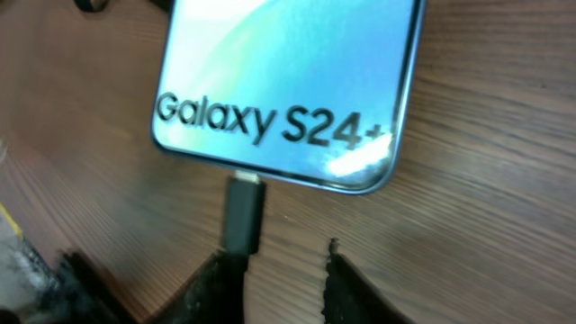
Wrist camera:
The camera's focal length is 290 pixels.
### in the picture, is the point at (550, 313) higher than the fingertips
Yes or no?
No.

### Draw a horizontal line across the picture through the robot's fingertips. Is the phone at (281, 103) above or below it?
Above.

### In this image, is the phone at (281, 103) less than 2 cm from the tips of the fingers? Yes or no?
No.

